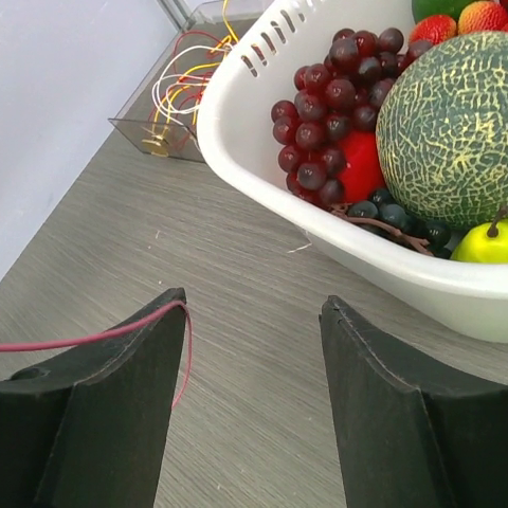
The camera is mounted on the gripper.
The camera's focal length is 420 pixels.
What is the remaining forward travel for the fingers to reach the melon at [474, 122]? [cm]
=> 11.2 centimetres
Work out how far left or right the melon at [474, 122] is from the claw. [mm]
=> right 117 millimetres
